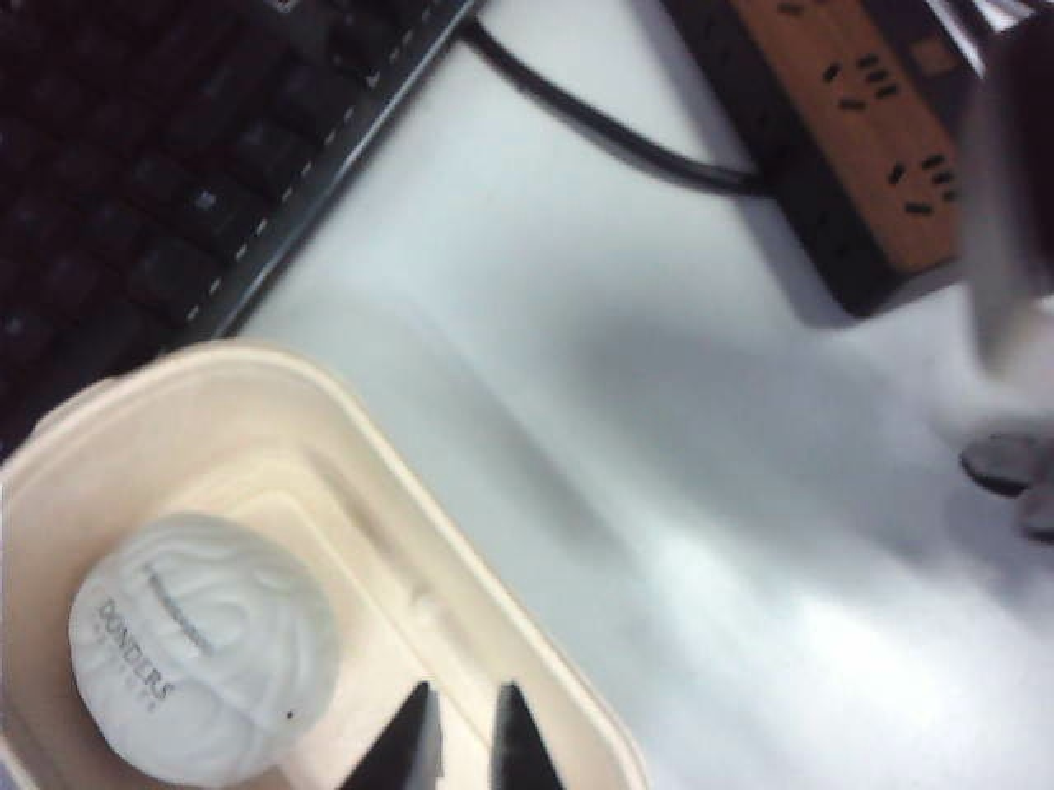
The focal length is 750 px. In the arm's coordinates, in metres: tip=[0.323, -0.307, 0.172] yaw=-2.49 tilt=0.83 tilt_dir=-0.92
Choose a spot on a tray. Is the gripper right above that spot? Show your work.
Tray: at (544, 693)
Where the gripper would land: (502, 668)
Gap right in the image ≈ 0.012 m
Gap up in the image ≈ -0.006 m
Image right, in the arm's axes = (cos(yaw), sin(yaw)) = (cos(-2.49), sin(-2.49)) = (-0.795, -0.606)
Image up, in the arm's axes = (-sin(yaw), cos(yaw)) = (0.606, -0.795)
Move = gap right * image right + gap up * image up = 0.012 * (-0.795, -0.606) + (-0.006) * (0.606, -0.795) = (-0.013, -0.003) m
Goal = tip + move = (0.323, -0.307) + (-0.013, -0.003) = (0.310, -0.310) m
Length of the move = sqrt((-0.013)^2 + (-0.003)^2) = 0.013 m
Lined up (within 0.02 m)? 0.013 < 0.02, so yes
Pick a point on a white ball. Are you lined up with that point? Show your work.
White ball: at (201, 665)
Where the gripper would land: (502, 668)
Gap right in the image ≈ -0.068 m
Gap up in the image ≈ -0.001 m
Image right, in the arm's axes = (cos(yaw), sin(yaw)) = (cos(-2.49), sin(-2.49)) = (-0.795, -0.606)
Image up, in the arm's axes = (-sin(yaw), cos(yaw)) = (0.606, -0.795)
Move = gap right * image right + gap up * image up = -0.068 * (-0.795, -0.606) + (-0.001) * (0.606, -0.795) = (0.053, 0.042) m
Goal = tip + move = (0.323, -0.307) + (0.053, 0.042) = (0.376, -0.265) m
Length of the move = sqrt(0.053^2 + 0.042^2) = 0.068 m
Lined up (within 0.02 m)? 0.068 >= 0.02, so no
